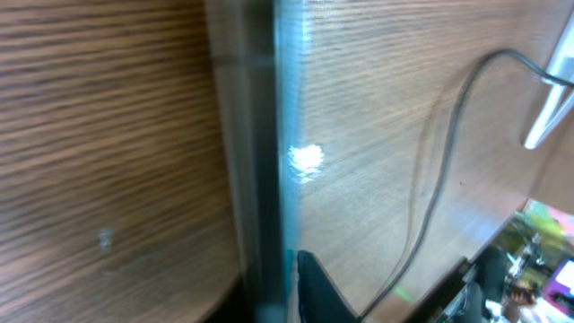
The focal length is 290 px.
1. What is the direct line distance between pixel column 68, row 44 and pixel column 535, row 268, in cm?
251.1 centimetres
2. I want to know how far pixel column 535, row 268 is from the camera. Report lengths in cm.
183.8 centimetres
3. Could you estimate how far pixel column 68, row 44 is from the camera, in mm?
65 millimetres
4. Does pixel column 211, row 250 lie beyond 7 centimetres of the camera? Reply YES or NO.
YES
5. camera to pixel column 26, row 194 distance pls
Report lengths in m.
0.072 metres
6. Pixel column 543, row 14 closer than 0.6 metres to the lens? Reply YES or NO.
YES
